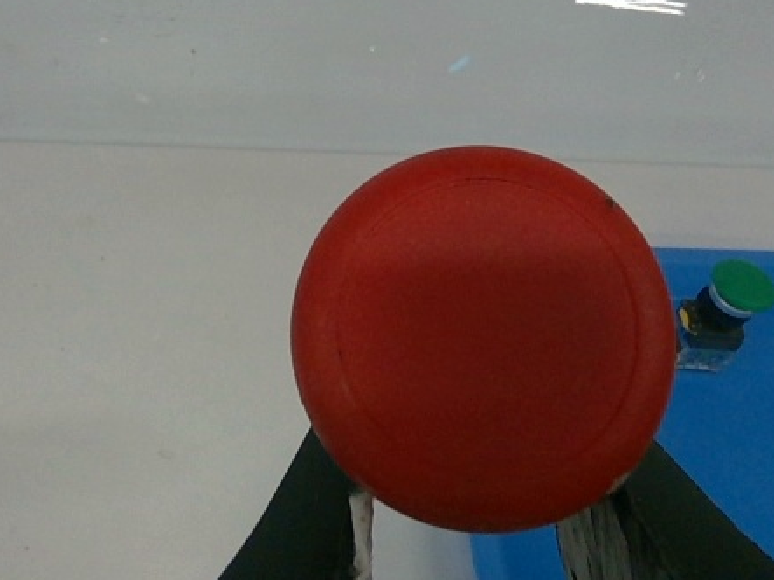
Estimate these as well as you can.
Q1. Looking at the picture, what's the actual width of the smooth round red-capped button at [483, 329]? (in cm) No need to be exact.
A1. The physical width of the smooth round red-capped button at [483, 329] comes out to 4 cm.

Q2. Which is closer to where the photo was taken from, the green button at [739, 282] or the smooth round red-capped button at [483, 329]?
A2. Of the smooth round red-capped button at [483, 329] and the green button at [739, 282], the one nearer the lens is the smooth round red-capped button.

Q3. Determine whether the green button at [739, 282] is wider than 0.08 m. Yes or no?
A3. no

